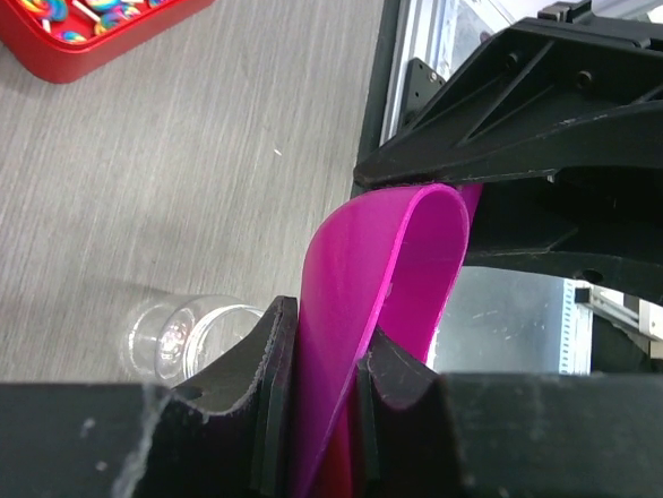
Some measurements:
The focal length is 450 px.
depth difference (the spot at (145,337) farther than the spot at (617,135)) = 21.1 centimeters
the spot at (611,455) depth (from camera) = 3.1 centimeters
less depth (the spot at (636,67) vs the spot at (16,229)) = The spot at (636,67)
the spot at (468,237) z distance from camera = 17.5 centimeters
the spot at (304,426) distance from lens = 9.7 centimeters
